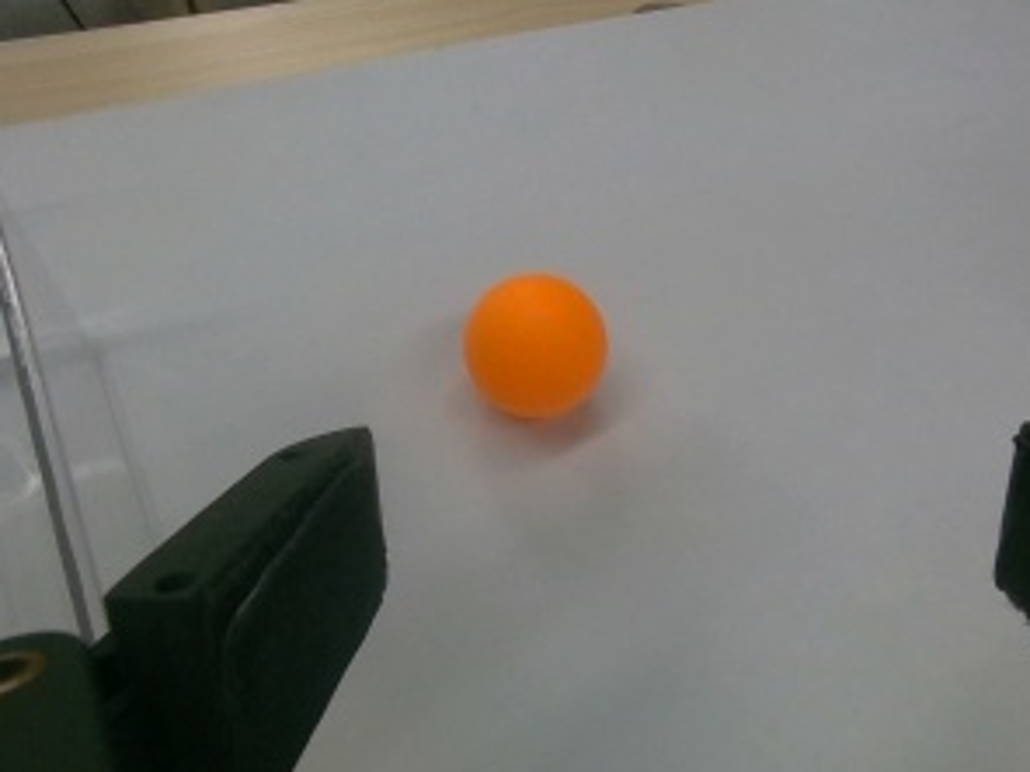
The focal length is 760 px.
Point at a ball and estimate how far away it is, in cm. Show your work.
Pixel: (534, 346)
Edges: (535, 272), (535, 419)
Size in the image = 419 − 272 = 147 px
Physical size ≈ 3.9 cm
Distance = focal length × physical size ÷ size in the image = 760 × 3.9 ÷ 147 = 20.2 cm
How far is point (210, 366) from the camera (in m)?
0.21
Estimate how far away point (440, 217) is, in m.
0.27
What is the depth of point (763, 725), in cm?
17.7
